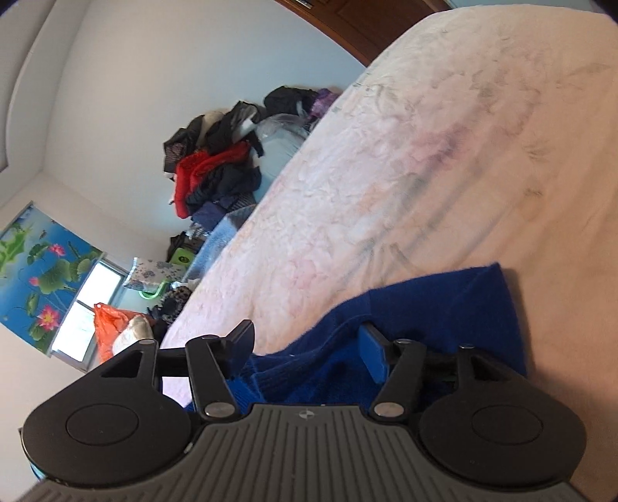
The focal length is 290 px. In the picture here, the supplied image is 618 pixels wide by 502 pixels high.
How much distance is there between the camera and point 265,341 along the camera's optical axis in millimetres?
319

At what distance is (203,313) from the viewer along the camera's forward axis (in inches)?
24.77

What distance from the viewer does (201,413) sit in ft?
0.18

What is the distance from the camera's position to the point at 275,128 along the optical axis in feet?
5.73

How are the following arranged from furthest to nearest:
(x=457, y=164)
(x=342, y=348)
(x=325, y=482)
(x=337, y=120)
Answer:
1. (x=337, y=120)
2. (x=457, y=164)
3. (x=342, y=348)
4. (x=325, y=482)

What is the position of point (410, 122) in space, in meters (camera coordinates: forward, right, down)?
(0.272, 0.114, -0.147)

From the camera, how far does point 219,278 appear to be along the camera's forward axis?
0.65m

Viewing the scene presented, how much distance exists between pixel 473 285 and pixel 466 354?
0.192ft

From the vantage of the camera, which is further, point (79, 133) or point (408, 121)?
point (79, 133)

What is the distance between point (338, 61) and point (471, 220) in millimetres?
2238

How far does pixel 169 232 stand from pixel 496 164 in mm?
3157

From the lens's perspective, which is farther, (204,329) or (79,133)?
(79,133)

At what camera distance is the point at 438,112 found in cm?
23.5

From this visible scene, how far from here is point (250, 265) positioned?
1.634 feet

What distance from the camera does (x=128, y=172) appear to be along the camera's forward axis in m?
2.39

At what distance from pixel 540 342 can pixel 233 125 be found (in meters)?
2.02

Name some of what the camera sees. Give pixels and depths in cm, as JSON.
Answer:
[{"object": "garment", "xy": [443, 308], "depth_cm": 14.2}]

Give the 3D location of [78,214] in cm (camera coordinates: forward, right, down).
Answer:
(241.6, -247.7, -47.2)
